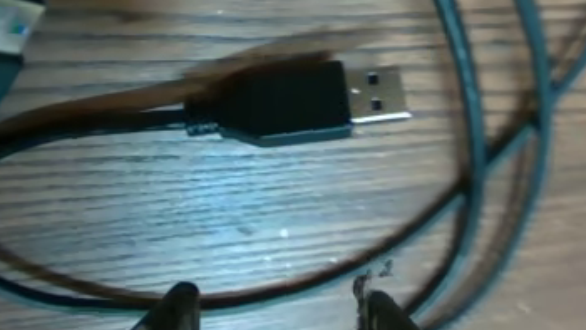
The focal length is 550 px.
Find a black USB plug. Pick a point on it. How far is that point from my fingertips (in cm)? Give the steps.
Where the fingertips would meet: pixel (282, 314), depth: about 9.5 cm
Black USB plug: pixel (288, 104), depth: about 11.9 cm
Forward = object depth - fingertip depth = 11.9 - 9.5 = 2.4 cm
Right of the fingertips: about 0.1 cm
Down from the fingertips: about -3.7 cm
Distance = sqrt(forward^2 + right^2 + down^2) = sqrt(2.4^2 + 0.1^2 + (-3.7)^2) = 4.4 cm
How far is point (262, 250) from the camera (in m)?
0.152
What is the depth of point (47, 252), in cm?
13.8
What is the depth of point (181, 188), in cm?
13.6
